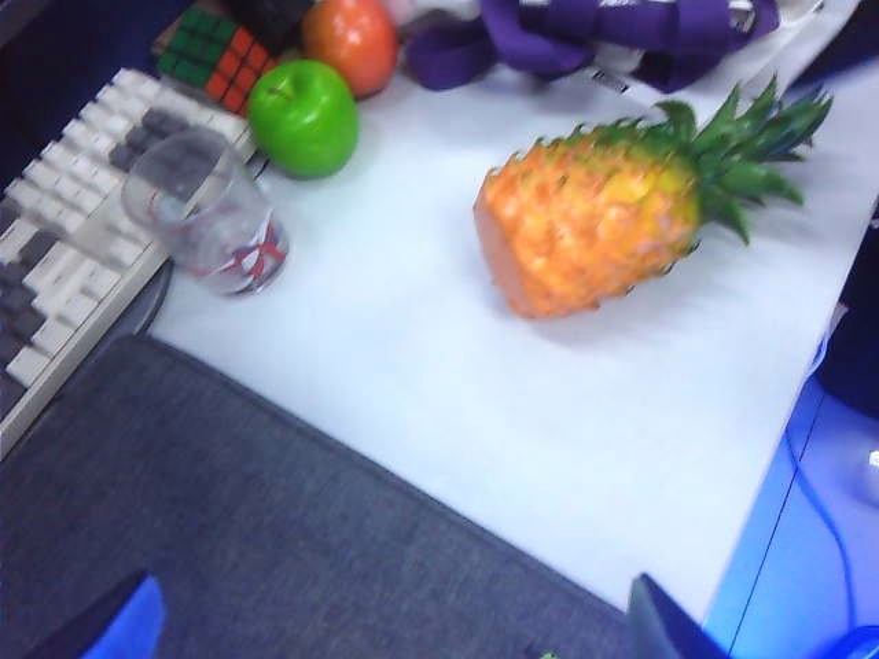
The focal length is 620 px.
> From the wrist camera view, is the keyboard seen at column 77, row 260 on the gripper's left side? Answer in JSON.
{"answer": true}
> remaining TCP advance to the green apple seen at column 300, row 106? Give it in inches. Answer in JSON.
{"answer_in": 15.6}
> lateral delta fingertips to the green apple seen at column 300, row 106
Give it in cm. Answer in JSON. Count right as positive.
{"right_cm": -10.1}
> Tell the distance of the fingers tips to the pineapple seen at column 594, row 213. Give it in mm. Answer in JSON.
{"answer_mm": 258}
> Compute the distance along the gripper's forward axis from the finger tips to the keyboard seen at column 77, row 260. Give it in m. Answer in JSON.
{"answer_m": 0.340}
